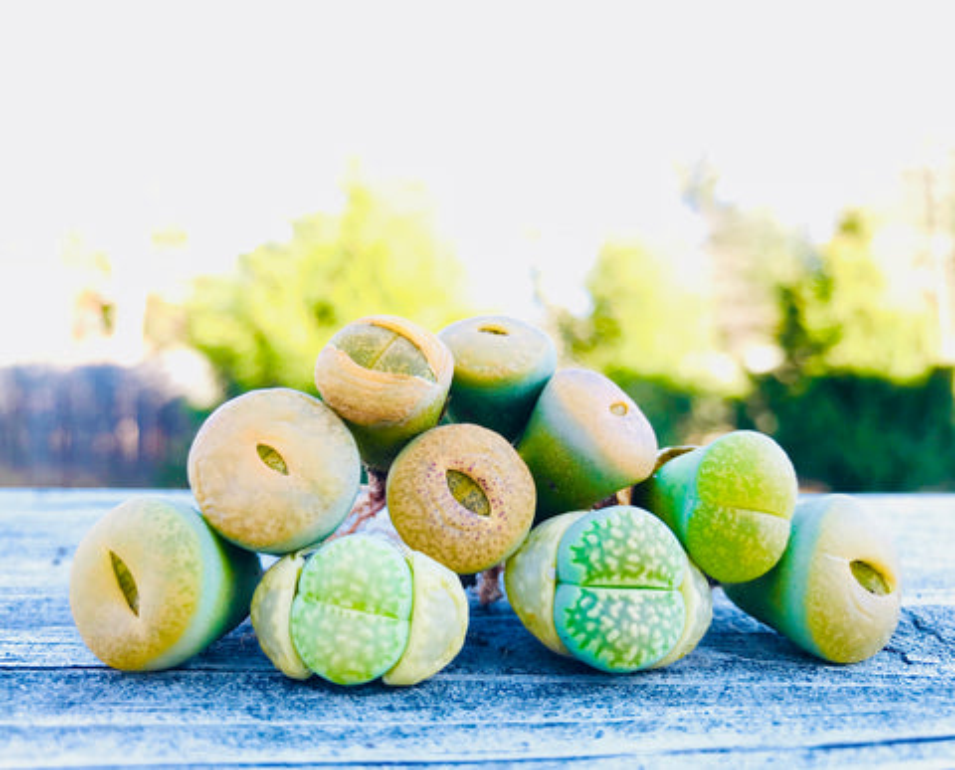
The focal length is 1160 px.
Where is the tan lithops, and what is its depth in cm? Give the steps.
Pixel: (158, 585)
Edges: (70, 603), (257, 564)
Size in the image = √((257 - 70)² + (603 - 564)²) = 191 px
True size ≈ 2.6 cm
Distance = focal length × true size / size in the image = 1160 × 2.6 / 191 = 15.8 cm
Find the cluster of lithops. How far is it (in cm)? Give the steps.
Pixel: (470, 514)
Edges: (94, 526), (888, 544)
Size in the image = √((888 - 94)² + (544 - 526)²) = 794 px
True size ≈ 11.1 cm
Distance = focal length × true size / size in the image = 1160 × 11.1 / 794 = 16.2 cm
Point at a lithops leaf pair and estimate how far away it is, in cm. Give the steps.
Pixel: (361, 613)
Edges: (251, 609), (466, 615)
Size in the image = √((466 - 251)² + (615 - 609)²) = 215 px
True size ≈ 2.8 cm
Distance = focal length × true size / size in the image = 1160 × 2.8 / 215 = 15.1 cm
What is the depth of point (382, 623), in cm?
15.0
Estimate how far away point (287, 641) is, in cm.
15.4
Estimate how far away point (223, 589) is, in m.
0.160
